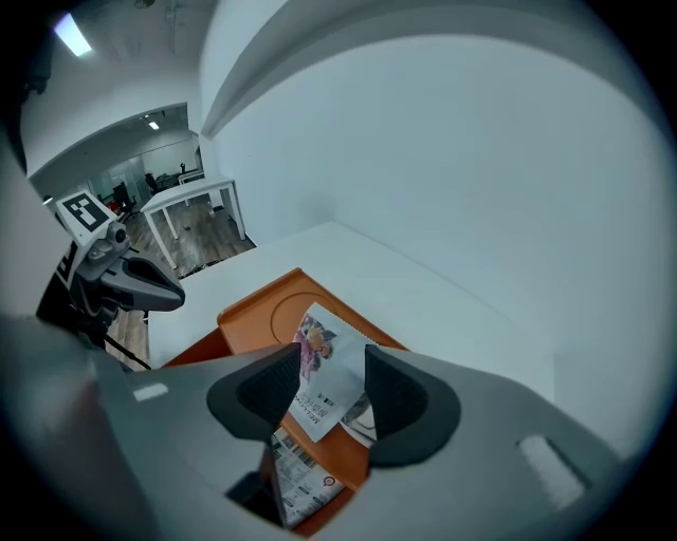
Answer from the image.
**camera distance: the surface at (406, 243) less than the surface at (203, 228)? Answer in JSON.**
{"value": true}

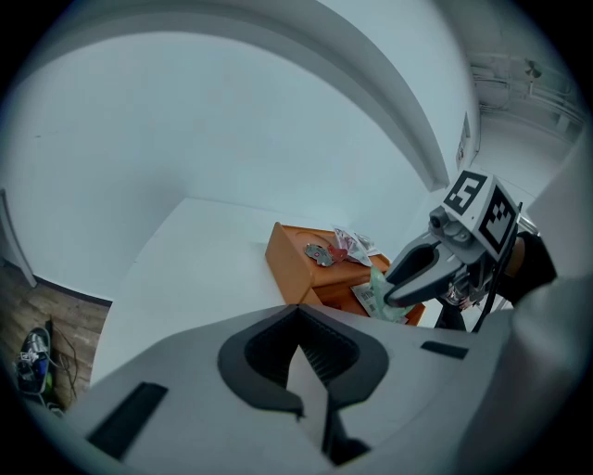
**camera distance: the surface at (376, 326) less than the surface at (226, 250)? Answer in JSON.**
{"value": true}

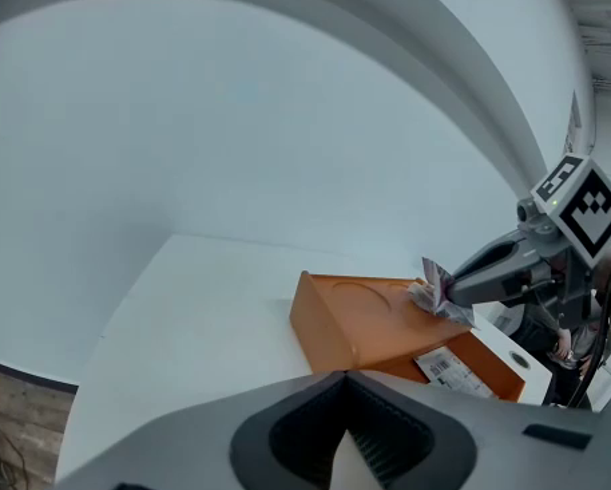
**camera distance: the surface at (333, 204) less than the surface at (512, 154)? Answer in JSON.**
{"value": true}

